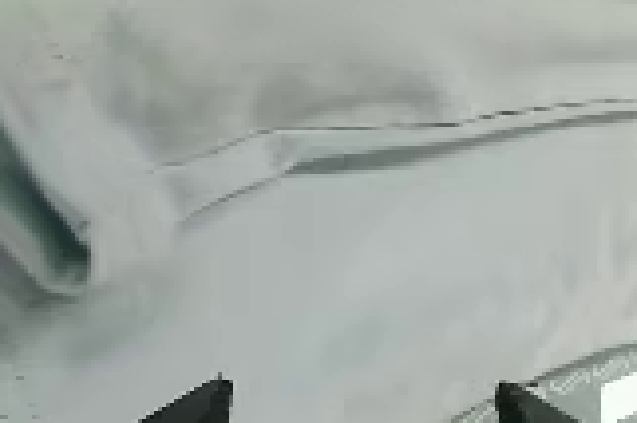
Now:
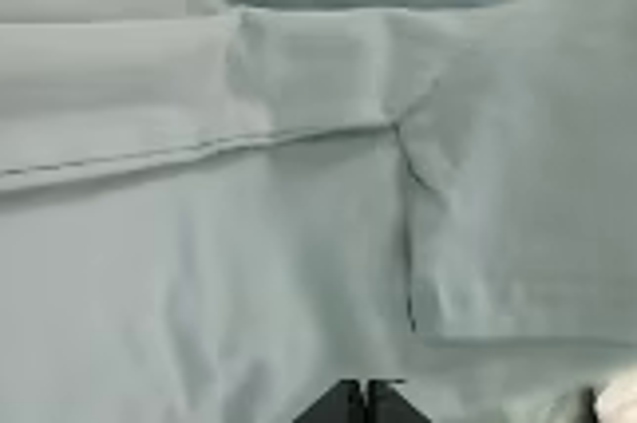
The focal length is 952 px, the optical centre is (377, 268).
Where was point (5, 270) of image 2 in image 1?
[593, 270]
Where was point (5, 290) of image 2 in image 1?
[590, 282]
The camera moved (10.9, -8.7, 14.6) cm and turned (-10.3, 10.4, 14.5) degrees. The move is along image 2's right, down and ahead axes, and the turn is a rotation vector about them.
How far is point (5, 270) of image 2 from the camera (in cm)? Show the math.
In image 1: (593, 270)
Lens distortion: small
Without the rotation = (593, 270) rotated by (10.3, -10.4, -14.5) degrees = (393, 68)
Shift in x = 393 - 5 = 388 px
Pixels from centre = 393 - 377 = 16 px
Depth = (focal length * move right - pixels from centre * move ahead) / shift = (952 * 10.9 - 16 * 14.6) / 388 = (10376.8 - 233.6) / 388 = 10143.2 / 388 = 26.1 cm
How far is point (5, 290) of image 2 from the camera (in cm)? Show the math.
In image 1: (590, 282)
Lens distortion: small
Without the rotation = (590, 282) rotated by (10.3, -10.4, -14.5) degrees = (392, 80)
Shift in x = 392 - 5 = 387 px
Pixels from centre = 392 - 377 = 15 px
Depth = (focal length * move right - pixels from centre * move ahead) / shift = (952 * 10.9 - 15 * 14.6) / 387 = (10376.8 - 219) / 387 = 10157.8 / 387 = 26.2 cm
